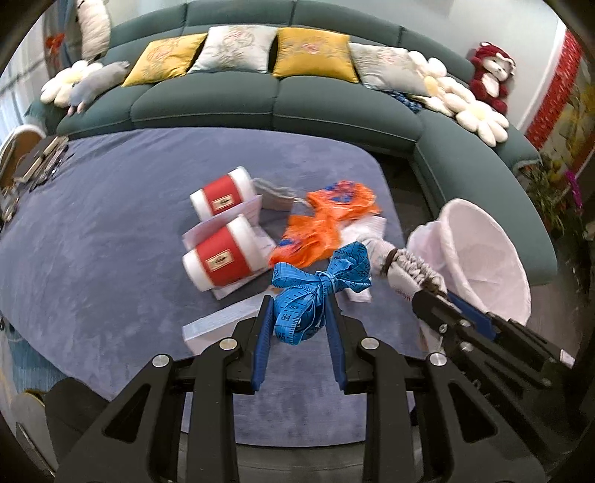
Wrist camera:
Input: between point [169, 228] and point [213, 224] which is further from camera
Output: point [169, 228]
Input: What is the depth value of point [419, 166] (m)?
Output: 0.937
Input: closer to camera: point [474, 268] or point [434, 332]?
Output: point [434, 332]
